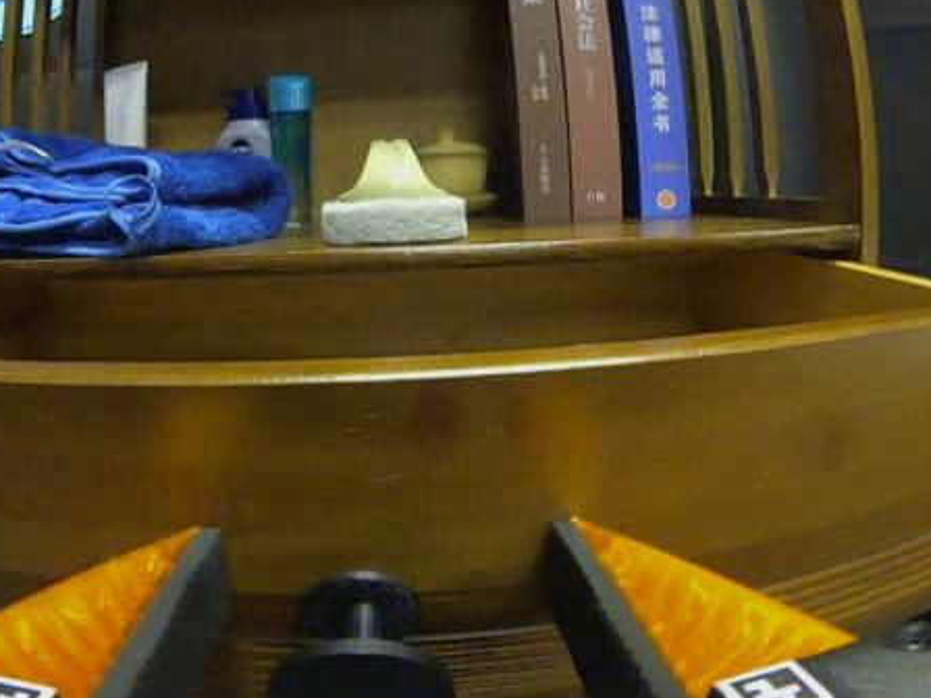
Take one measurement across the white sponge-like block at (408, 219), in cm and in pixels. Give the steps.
Actual span ~ 7.1 cm
Edge pixels: (320, 224), (465, 216)
Apparent span = sqrt((465 - 320)**2 + (224 - 216)**2) = 145 px
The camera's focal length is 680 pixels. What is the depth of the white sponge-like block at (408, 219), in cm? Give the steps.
Depth = focal length * actual span / apparent span = 680 * 7.1 / 145 = 33.3 cm
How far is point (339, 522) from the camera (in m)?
0.139
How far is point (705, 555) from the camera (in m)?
0.144
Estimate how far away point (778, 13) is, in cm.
89.7
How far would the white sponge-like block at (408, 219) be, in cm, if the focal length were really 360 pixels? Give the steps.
Depth = focal length * actual span / apparent span = 360 * 7.1 / 145 = 17.6 cm
